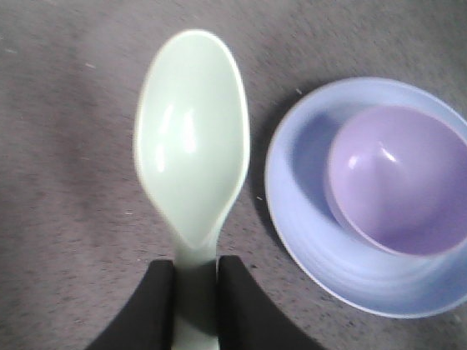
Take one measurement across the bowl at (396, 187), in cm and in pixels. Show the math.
Real size: about 12.4 cm
Edges: (396, 106), (396, 253)
Size in the image = 253 - 106 = 147 px
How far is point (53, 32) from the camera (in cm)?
42.2
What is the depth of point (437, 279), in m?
0.367
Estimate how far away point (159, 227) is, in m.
0.371
